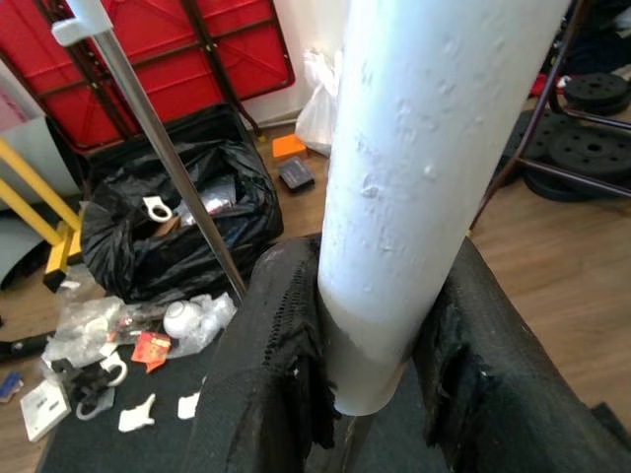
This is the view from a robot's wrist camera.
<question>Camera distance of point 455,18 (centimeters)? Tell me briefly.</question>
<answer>Looking through the camera, point 455,18 is about 6.4 cm away.</answer>
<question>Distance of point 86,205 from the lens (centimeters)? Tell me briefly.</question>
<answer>The camera is separated from point 86,205 by 101.7 cm.</answer>
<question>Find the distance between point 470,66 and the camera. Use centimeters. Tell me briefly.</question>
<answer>Looking through the camera, point 470,66 is about 6.9 cm away.</answer>
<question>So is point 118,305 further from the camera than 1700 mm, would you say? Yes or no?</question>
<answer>No.</answer>
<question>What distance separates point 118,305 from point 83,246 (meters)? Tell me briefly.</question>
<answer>The segment joining point 118,305 and point 83,246 has a length of 0.194 m.</answer>
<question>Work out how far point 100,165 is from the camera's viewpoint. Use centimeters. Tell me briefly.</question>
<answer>Point 100,165 lies at roughly 111.6 cm from the camera.</answer>
